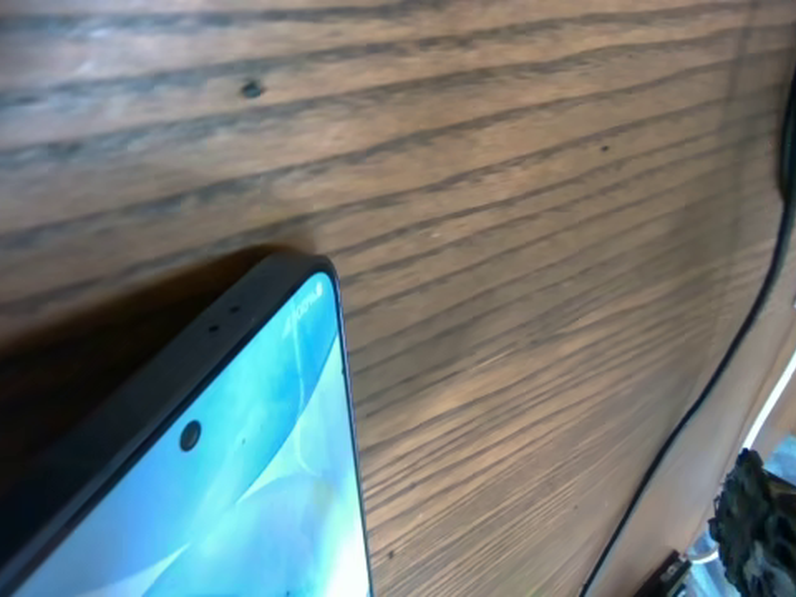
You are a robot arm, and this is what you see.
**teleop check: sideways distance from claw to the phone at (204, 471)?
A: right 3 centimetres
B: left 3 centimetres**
B

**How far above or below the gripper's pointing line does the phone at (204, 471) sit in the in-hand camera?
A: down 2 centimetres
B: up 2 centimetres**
B

